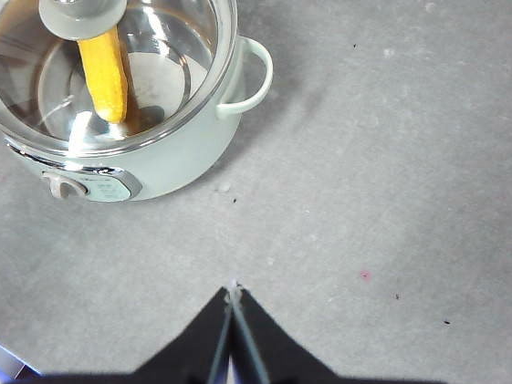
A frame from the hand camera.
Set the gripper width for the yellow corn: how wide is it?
roughly 3.5 centimetres

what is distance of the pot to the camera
roughly 34.7 centimetres

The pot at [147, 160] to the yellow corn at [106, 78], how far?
roughly 8.2 centimetres

